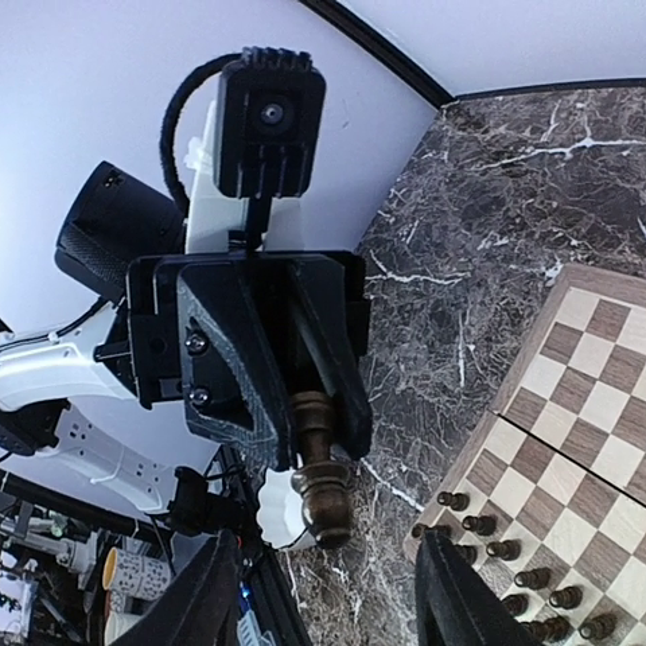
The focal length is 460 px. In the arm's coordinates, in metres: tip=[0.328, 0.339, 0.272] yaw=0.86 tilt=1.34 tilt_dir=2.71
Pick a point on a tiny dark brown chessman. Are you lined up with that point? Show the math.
Tiny dark brown chessman: at (506, 551)
Going straight down, the gripper lands at: (629, 586)
Offset right in the picture ≈ -0.076 m
Offset up in the picture ≈ 0.050 m
Picture right, in the arm's axes = (cos(yaw), sin(yaw)) = (cos(0.86), sin(0.86)) = (0.652, 0.758)
Picture up, in the arm's axes = (-sin(yaw), cos(yaw)) = (-0.758, 0.652)
Move = offset right * picture right + offset up * picture up = -0.076 * (0.652, 0.758) + 0.050 * (-0.758, 0.652) = (-0.087, -0.025) m
New position = tip + move = (0.328, 0.339) + (-0.087, -0.025) = (0.241, 0.314) m
Distance to move = sqrt((-0.087)^2 + (-0.025)^2) = 0.091 m
Lined up (within 0.02 m)? 0.091 >= 0.02, so no
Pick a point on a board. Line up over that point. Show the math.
Board: at (617, 451)
Going straight down, the gripper lands at: (629, 586)
Offset right in the picture ≈ 0.017 m, ignoring height (the point only appears left of the landing spot because of the viewpoint)
Offset up in the picture ≈ 0.089 m
Picture right, in the arm's axes = (cos(yaw), sin(yaw)) = (cos(0.86), sin(0.86)) = (0.652, 0.758)
Picture up, in the arm's axes = (-sin(yaw), cos(yaw)) = (-0.758, 0.652)
Move = offset right * picture right + offset up * picture up = 0.017 * (0.652, 0.758) + 0.089 * (-0.758, 0.652) = (-0.056, 0.071) m
New position = tip + move = (0.328, 0.339) + (-0.056, 0.071) = (0.272, 0.410) m
Distance to move = sqrt((-0.056)^2 + 0.071^2) = 0.090 m
Lined up before moving (within 0.02 m)? 0.090 >= 0.02, so no
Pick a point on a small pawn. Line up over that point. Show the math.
Small pawn: at (482, 525)
Going straight down, the gripper lands at: (629, 586)
Offset right in the picture ≈ -0.094 m
Offset up in the picture ≈ 0.076 m
Picture right, in the arm's axes = (cos(yaw), sin(yaw)) = (cos(0.86), sin(0.86)) = (0.652, 0.758)
Picture up, in the arm's axes = (-sin(yaw), cos(yaw)) = (-0.758, 0.652)
Move = offset right * picture right + offset up * picture up = -0.094 * (0.652, 0.758) + 0.076 * (-0.758, 0.652) = (-0.119, -0.022) m
New position = tip + move = (0.328, 0.339) + (-0.119, -0.022) = (0.209, 0.317) m
Distance to move = sqrt((-0.119)^2 + (-0.022)^2) = 0.121 m
Lined up before moving (within 0.02 m)? 0.121 >= 0.02, so no
